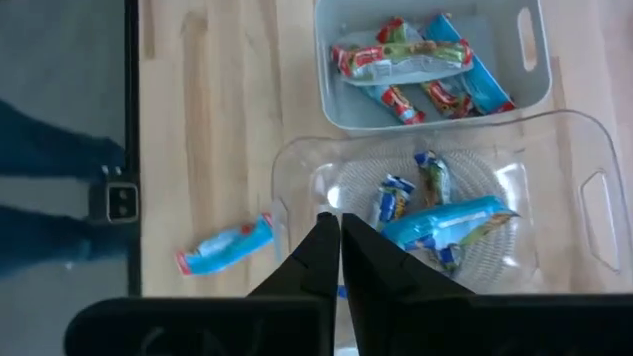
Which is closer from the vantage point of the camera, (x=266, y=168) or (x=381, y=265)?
(x=381, y=265)

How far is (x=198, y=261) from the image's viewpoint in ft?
1.21

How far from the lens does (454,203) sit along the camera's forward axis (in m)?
0.32

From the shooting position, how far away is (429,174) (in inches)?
12.89

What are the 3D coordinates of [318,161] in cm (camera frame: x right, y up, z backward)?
(0.2, 1.9, -37.3)

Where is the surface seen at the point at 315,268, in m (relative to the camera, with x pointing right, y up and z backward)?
(0.000, -0.019, -0.069)

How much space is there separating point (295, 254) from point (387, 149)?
29.7 centimetres

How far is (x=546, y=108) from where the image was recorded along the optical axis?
0.34 m

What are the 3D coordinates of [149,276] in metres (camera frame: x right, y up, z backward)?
(-0.202, -0.119, -0.392)

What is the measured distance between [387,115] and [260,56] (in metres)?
0.17

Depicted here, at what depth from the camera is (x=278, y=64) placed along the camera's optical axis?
1.281ft

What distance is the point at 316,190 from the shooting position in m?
0.37

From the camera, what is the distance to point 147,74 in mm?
414

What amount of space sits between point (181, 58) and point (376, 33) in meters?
0.24

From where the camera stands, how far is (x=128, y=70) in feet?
1.37

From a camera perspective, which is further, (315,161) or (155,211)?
(155,211)

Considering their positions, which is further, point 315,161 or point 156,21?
point 156,21

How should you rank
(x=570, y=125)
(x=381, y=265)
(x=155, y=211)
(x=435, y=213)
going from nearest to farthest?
(x=381, y=265) < (x=435, y=213) < (x=570, y=125) < (x=155, y=211)

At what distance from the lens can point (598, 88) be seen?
34.0 centimetres

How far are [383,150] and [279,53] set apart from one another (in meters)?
0.17

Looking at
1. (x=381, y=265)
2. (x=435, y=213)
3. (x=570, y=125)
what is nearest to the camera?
(x=381, y=265)

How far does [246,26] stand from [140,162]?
21.5cm

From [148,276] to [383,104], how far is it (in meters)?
0.34
